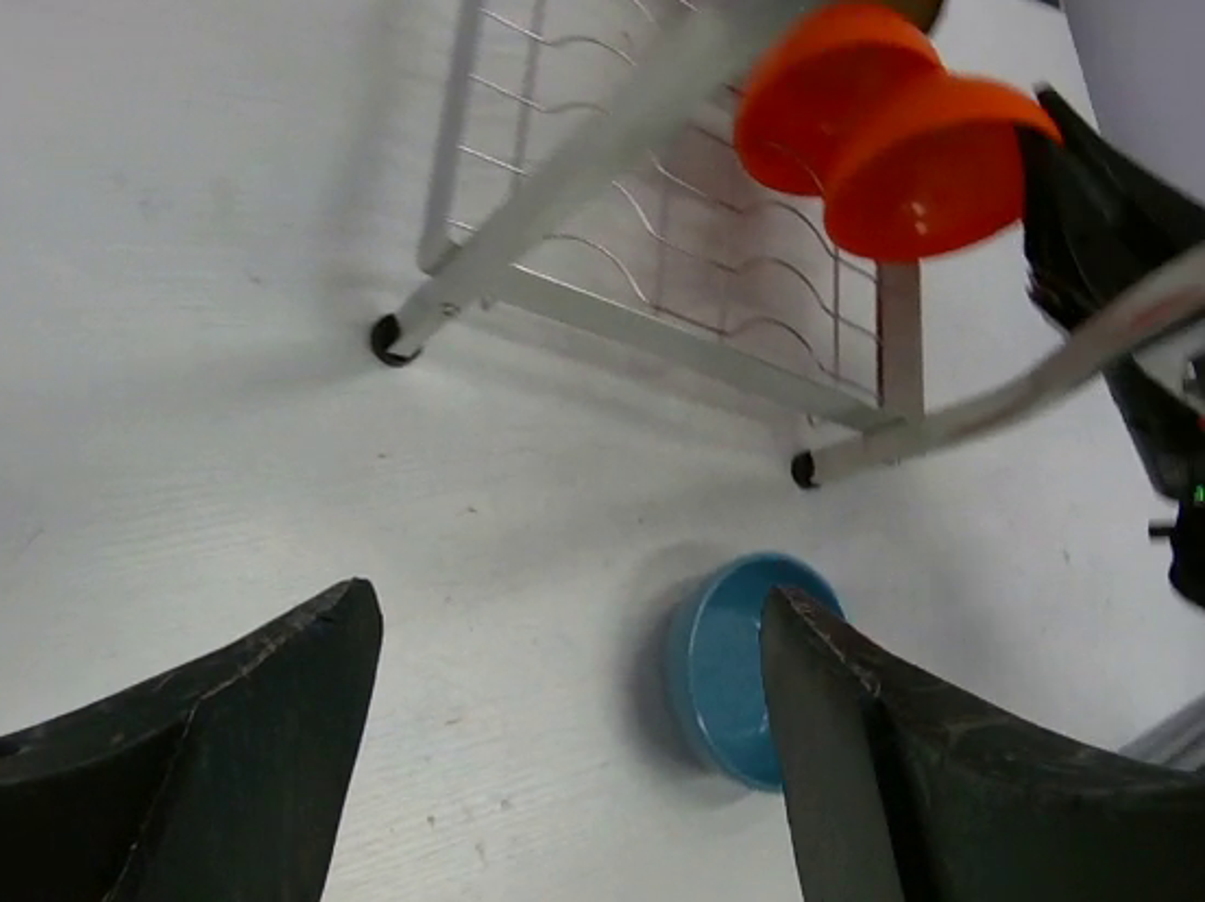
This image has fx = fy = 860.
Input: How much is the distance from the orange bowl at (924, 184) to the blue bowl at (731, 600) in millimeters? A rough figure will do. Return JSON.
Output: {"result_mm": 230}
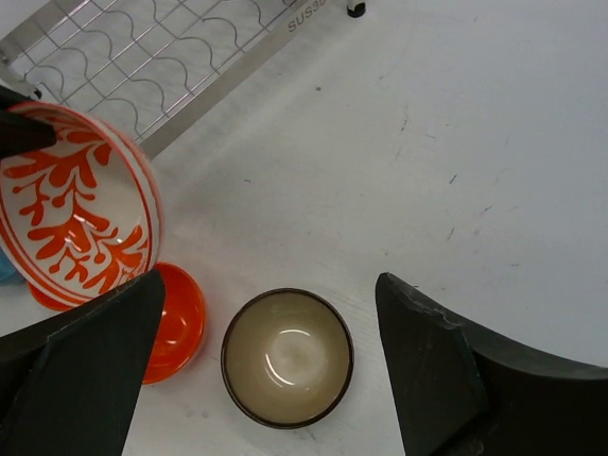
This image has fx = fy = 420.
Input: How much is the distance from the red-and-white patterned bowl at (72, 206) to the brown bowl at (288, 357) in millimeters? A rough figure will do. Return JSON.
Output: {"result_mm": 233}
